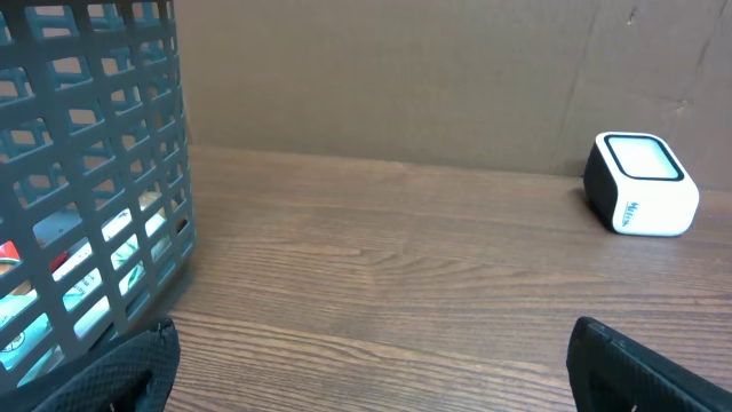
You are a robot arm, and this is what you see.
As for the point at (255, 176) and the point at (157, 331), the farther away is the point at (255, 176).
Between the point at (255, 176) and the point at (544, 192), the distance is 42.7 cm.
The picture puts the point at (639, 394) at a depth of 6.6 cm.
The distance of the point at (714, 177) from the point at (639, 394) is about 67.4 cm.
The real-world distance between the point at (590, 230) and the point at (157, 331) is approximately 48.4 cm.
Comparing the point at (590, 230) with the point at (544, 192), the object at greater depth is the point at (544, 192).
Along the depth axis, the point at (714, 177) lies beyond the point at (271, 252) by 14.3 cm.
